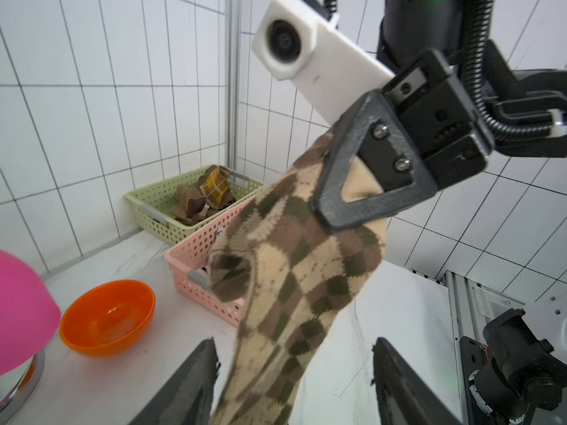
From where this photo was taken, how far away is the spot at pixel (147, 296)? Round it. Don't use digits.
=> Thirty-eight centimetres.
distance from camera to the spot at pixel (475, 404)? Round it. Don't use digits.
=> Thirty-five centimetres.
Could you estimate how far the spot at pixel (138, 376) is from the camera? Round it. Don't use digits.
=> Seven centimetres.
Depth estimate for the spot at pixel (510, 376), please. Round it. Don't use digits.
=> Thirty centimetres.
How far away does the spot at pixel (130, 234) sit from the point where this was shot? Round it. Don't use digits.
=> Fifty-nine centimetres.
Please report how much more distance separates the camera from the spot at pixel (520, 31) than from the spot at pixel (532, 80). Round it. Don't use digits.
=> Twenty-three centimetres.
